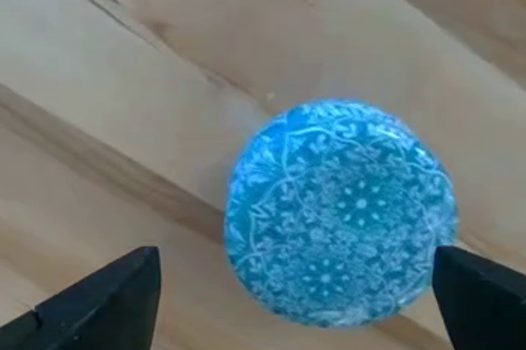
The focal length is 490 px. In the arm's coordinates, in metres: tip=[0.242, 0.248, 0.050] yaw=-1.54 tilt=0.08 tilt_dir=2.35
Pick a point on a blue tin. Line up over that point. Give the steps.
Blue tin: pixel (341, 211)
Where the gripper would land: (304, 217)
Gap right in the picture: about 0.009 m
Gap up in the picture: about 0.002 m
Picture right, in the arm's axes = (cos(yaw), sin(yaw)) = (cos(-1.54), sin(-1.54)) = (0.031, -1.000)
Picture up, in the arm's axes = (-sin(yaw), cos(yaw)) = (1.000, 0.031)
Move = gap right * picture right + gap up * picture up = 0.009 * (0.031, -1.000) + 0.002 * (1.000, 0.031) = (0.002, -0.009) m
Goal = tip + move = (0.242, 0.248) + (0.002, -0.009) = (0.244, 0.239) m
Length of the move = sqrt(0.002^2 + (-0.009)^2) = 0.009 m
Already lined up (within 0.02 m)? 0.009 < 0.02, so yes
